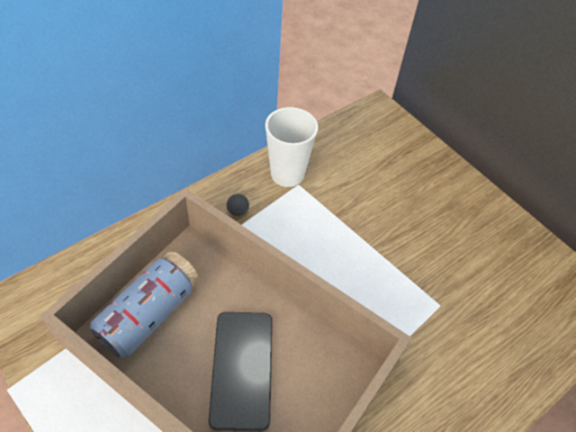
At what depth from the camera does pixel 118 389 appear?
2.208 feet

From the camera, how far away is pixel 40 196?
1177mm

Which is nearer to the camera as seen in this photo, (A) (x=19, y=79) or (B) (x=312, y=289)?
(B) (x=312, y=289)

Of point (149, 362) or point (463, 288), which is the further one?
point (463, 288)

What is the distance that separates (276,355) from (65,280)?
322 millimetres

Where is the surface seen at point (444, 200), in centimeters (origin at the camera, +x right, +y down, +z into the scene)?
(25.9, -2.6, 92.0)

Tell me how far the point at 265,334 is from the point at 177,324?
0.401 ft

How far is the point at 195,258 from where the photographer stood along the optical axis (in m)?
0.824

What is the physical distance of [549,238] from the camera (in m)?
0.886

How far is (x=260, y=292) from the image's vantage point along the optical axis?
79.6cm

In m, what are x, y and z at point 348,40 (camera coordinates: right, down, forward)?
(0.238, -0.686, 2.173)

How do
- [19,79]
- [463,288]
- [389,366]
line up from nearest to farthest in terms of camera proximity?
[389,366] < [463,288] < [19,79]

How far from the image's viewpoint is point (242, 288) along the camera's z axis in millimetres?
799

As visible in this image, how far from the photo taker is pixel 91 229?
4.427 feet

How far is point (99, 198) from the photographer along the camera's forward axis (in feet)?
4.241

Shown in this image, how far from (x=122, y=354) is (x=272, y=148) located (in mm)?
365

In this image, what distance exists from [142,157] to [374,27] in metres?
1.325
